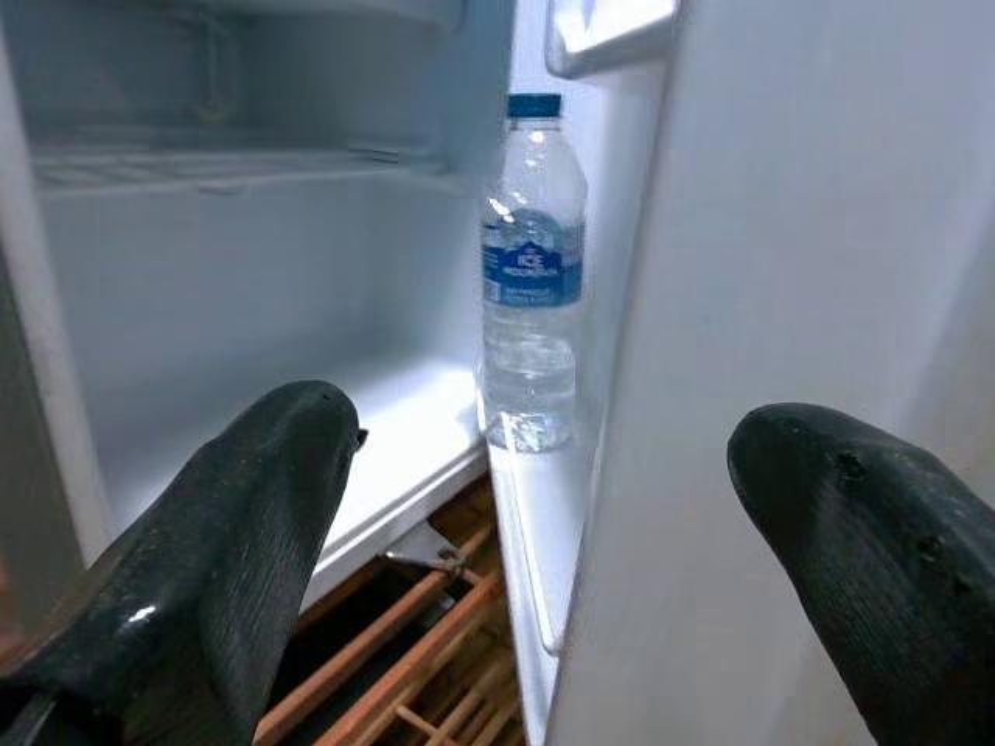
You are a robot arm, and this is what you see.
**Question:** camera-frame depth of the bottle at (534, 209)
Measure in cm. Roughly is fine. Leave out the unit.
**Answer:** 33

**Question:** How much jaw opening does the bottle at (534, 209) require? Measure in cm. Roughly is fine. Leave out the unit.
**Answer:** 6

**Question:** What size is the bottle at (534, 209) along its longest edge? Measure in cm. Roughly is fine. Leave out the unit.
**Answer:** 21

